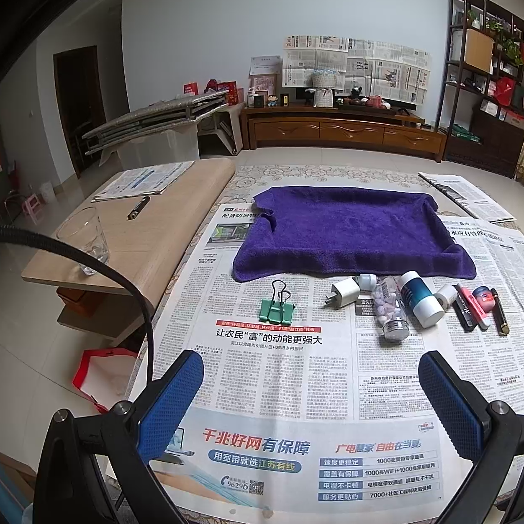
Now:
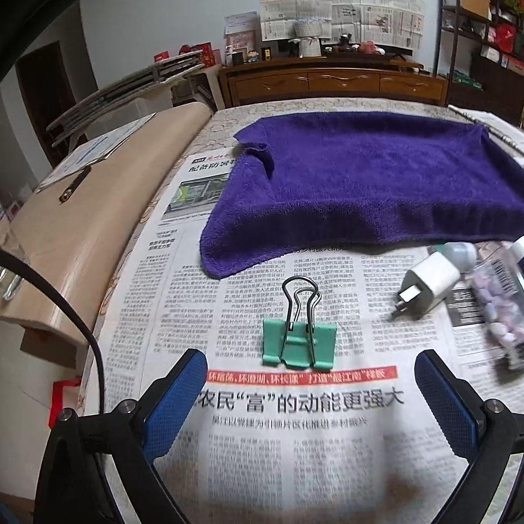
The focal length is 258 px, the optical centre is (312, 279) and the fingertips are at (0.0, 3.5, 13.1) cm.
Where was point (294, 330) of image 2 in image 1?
[274, 304]
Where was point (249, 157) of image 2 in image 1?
[262, 218]
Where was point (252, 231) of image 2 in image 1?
[261, 261]
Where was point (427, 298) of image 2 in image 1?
[340, 299]
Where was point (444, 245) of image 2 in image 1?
[359, 275]
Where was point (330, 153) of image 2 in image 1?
[312, 217]
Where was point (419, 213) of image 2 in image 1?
[347, 258]
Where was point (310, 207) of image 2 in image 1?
[290, 252]
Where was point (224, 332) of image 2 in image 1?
[242, 306]
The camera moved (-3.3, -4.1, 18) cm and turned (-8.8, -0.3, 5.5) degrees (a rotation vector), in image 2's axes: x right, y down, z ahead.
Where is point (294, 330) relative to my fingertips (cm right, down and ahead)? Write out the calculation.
Match in image 1: (274, 304)
Lens distortion: small
Without the rotation = (274, 304) rotated by (8.8, 0.3, -5.5) degrees = (276, 268)
Disparity in y = 268 - 330 = -62 px
Pixels from centre = 268 - 279 = -11 px
Depth = (focal length × move down - pixels from centre × move ahead) / disparity = (258 × (-4.1) - (-11) × 18) / (-62) = (-1057.8 - (-198)) / (-62) = -859.8 / (-62) = 13.9 cm
Right of the camera = (x - centre x) × depth / focal length = (294 - 312) × 13.9 / 258 = -1.0 cm
Down from the camera = (y - centre y) × depth / focal length = (330 - 279) × 13.9 / 258 = 2.7 cm
Offset = (right, down, depth) - fingertips = (-1.0, 2.7, 13.9) - (0.0, 3.5, 13.1) = (-1.0, -0.8, 0.8) cm
Between the fingers? maybe
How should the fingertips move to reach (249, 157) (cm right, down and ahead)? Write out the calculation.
Match in image 1: (262, 218)
Lens distortion: too large to triangulate
Depth ≈ 21.7 cm
Right of the camera ≈ -5.9 cm
Down from the camera ≈ -11.4 cm
Offset = (right, down, depth) - fingertips = (-5.9, -11.4, 21.7) - (0.0, 3.5, 13.1) = (-5.9, -14.9, 8.6) cm
Between the fingers? no
